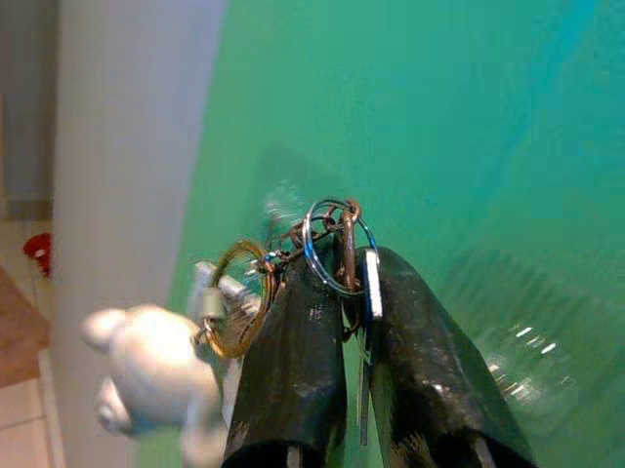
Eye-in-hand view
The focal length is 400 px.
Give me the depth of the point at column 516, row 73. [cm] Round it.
9 centimeters
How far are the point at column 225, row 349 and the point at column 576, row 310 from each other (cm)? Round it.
10 centimeters
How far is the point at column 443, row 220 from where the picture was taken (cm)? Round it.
10 centimeters
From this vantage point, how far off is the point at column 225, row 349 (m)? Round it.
0.13 meters
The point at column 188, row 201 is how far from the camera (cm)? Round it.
22 centimeters
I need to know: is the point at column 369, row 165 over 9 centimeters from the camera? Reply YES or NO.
YES
